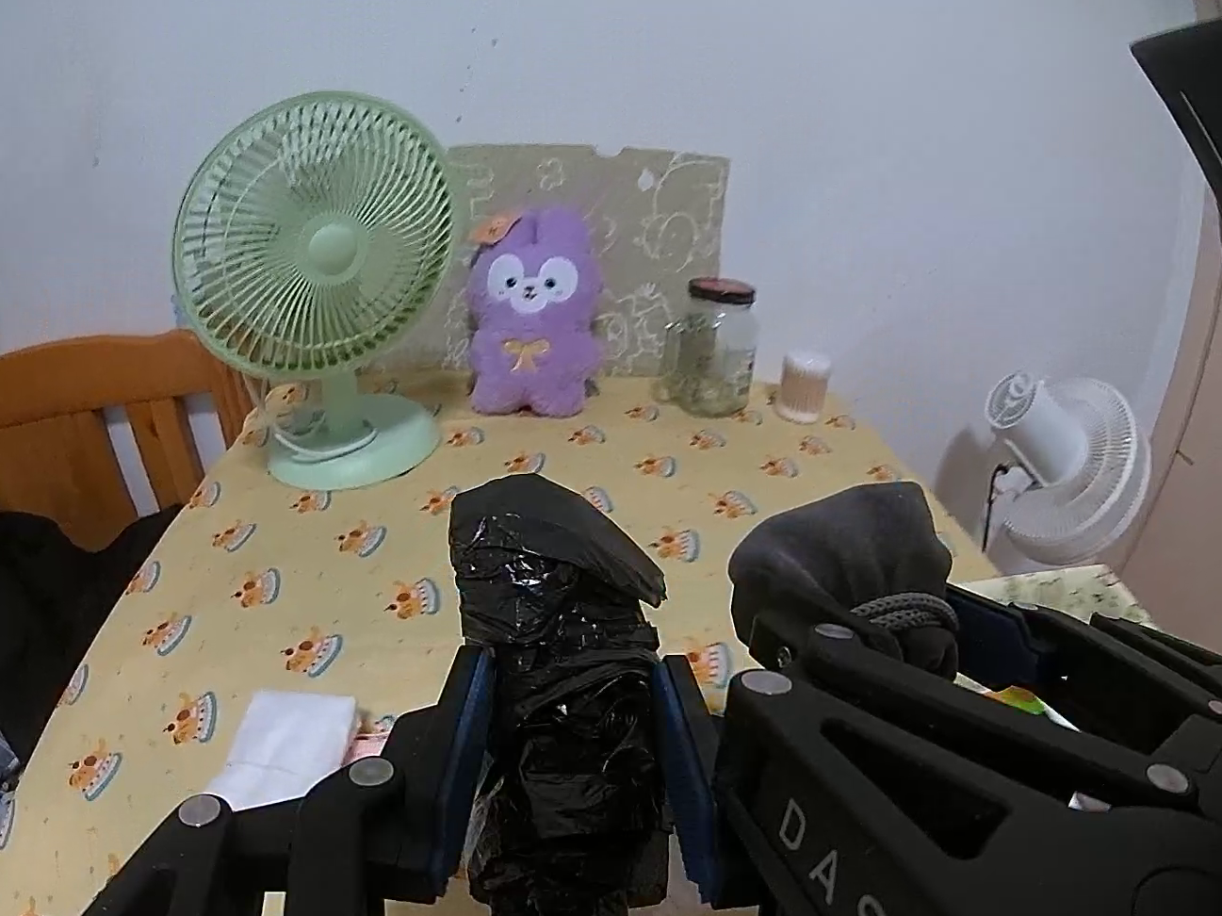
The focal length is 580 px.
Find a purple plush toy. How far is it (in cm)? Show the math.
Position in the image: (532, 287)
Edge pixels: (473, 312), (594, 312)
Span in the image = 594 - 473 = 121 px
Physical span ≈ 12.4 cm
Depth = focal length × physical span / span in the image = 580 × 12.4 / 121 = 59.4 cm
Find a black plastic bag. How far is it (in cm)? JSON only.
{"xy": [569, 848], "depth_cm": 9.6}
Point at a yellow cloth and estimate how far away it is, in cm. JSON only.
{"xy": [270, 585], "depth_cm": 36.6}
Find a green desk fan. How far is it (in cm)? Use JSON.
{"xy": [313, 227], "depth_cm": 32.0}
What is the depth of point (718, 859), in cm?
6.3
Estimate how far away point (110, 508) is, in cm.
70.2
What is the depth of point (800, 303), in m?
0.649
